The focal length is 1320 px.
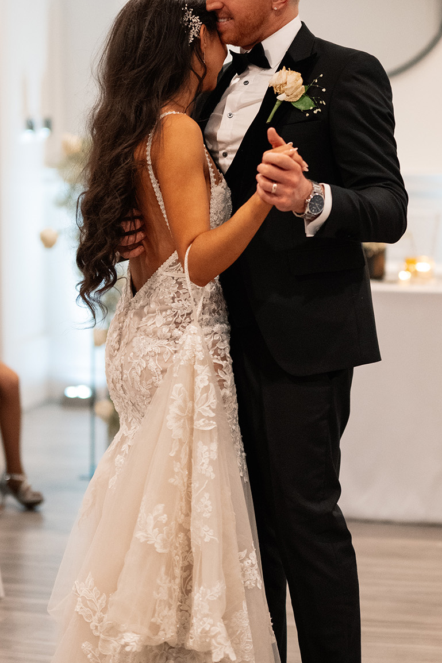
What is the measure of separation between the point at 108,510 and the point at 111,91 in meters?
0.83

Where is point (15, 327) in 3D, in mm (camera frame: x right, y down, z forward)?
(-1006, -20, 6466)

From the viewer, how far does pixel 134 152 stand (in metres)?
2.53

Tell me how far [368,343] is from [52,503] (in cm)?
260

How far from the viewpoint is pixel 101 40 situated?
6.68 m

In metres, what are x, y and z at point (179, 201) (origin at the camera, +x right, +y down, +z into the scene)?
(-0.08, -0.25, 2.49)

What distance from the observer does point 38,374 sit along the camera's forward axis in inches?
266

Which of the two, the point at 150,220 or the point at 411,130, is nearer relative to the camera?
the point at 150,220

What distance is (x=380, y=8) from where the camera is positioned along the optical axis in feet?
20.8

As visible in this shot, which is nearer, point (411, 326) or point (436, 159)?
point (411, 326)

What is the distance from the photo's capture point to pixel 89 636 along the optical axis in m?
2.63

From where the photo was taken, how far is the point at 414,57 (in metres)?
6.32

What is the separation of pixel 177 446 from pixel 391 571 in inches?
69.7

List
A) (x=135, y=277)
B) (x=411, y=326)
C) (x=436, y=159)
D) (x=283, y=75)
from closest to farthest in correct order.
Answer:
1. (x=283, y=75)
2. (x=135, y=277)
3. (x=411, y=326)
4. (x=436, y=159)

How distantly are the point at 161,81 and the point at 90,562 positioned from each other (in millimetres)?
956

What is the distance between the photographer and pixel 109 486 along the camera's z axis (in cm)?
268

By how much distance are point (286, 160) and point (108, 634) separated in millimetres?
988

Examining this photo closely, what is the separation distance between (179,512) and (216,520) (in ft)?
0.26

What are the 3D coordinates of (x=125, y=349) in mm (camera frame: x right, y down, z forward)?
(-197, 37, 2713)

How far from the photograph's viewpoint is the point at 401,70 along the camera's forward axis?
6335mm

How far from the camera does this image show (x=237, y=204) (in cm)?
266

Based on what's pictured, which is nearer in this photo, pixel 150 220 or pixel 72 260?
pixel 150 220

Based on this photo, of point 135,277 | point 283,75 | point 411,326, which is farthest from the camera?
point 411,326
